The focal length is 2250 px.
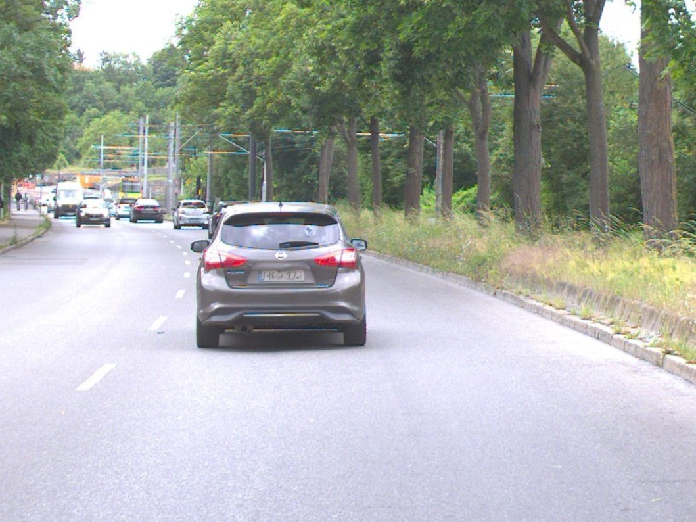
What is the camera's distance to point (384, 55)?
2012 inches

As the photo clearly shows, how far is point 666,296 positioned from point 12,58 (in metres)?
38.8

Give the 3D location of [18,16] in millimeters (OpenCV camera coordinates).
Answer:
(-10176, -7518, 69986)

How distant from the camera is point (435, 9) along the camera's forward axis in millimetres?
42143

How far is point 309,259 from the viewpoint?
22383 millimetres

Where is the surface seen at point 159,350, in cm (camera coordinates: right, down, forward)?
(-191, 90, 2293)

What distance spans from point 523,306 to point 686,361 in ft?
39.1

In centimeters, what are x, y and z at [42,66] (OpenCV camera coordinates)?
(-834, -529, 6186)

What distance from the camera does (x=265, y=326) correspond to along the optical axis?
2250cm

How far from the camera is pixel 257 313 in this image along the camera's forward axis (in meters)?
22.3

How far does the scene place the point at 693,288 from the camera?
23970 millimetres

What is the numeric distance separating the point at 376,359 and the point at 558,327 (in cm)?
587

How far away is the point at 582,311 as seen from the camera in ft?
93.0

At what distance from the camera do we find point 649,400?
1706cm

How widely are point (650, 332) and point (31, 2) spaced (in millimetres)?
48652

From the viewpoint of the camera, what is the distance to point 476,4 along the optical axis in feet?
130
